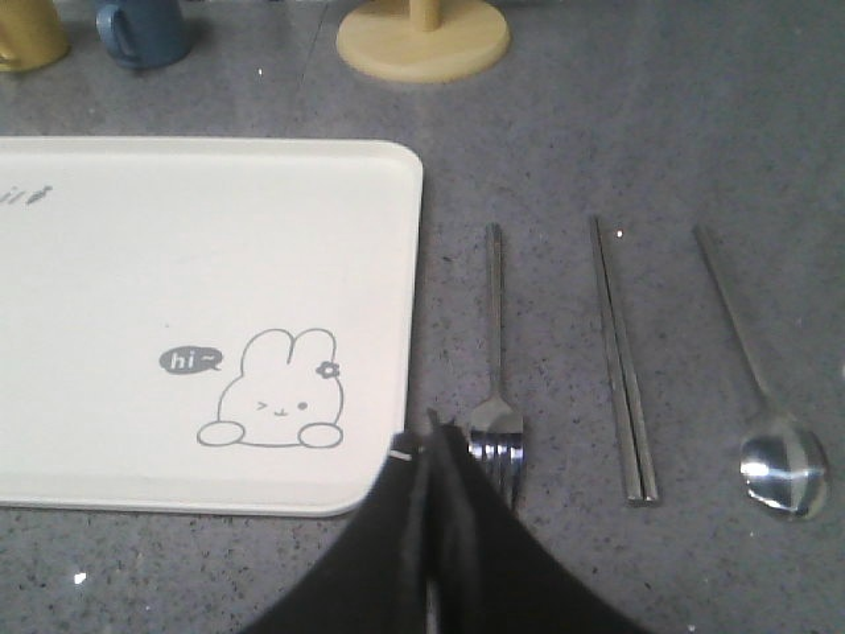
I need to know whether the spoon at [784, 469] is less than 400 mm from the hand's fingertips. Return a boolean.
true

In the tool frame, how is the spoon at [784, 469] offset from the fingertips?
154 mm to the right, 97 mm down, 143 mm forward

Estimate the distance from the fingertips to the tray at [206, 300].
272 mm

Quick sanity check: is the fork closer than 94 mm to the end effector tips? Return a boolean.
false

